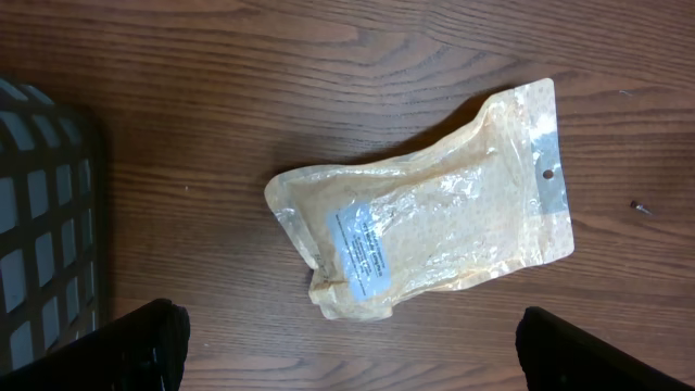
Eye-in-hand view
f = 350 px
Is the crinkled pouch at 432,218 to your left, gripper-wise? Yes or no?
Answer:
no
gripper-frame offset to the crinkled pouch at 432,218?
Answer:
Go 2.5 inches right, 2.4 inches down and 6.4 inches forward.
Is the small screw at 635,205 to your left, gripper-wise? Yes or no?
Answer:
no
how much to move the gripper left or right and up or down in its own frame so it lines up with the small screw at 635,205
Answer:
In the tool frame, pointing the fingers straight at the small screw at 635,205 calls for a shift of 10.6 inches right and 3.1 inches down.
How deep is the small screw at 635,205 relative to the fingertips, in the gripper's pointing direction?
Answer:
Something like 8.6 inches.
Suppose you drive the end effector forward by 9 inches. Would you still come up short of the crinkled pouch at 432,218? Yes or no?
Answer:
no
